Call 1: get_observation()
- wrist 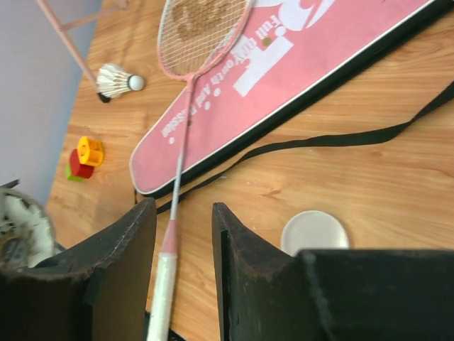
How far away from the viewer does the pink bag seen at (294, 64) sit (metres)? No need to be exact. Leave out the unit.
0.35
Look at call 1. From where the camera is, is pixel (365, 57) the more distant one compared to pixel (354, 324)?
yep
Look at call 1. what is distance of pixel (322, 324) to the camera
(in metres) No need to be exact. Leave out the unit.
0.03
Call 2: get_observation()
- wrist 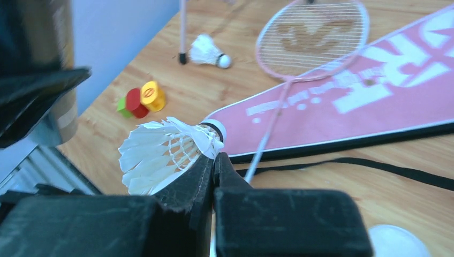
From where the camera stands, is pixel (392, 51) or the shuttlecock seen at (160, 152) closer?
shuttlecock seen at (160, 152)
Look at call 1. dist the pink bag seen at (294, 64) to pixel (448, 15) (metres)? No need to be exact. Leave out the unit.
0.14
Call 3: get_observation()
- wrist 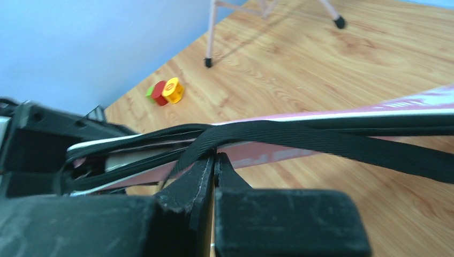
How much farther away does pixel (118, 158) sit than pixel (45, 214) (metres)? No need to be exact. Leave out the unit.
0.15
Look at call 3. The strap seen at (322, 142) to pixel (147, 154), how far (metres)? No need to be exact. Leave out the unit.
0.12
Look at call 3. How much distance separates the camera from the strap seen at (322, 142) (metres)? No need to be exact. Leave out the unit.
0.12
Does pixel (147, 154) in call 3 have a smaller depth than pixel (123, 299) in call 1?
nope
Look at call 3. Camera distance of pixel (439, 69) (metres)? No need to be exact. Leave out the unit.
0.36
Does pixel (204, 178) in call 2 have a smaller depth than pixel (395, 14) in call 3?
yep
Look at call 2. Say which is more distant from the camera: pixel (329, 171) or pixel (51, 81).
pixel (329, 171)
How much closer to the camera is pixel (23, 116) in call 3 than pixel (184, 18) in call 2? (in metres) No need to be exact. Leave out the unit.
0.29
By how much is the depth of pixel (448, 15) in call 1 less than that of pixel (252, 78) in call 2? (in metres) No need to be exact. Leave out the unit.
0.18
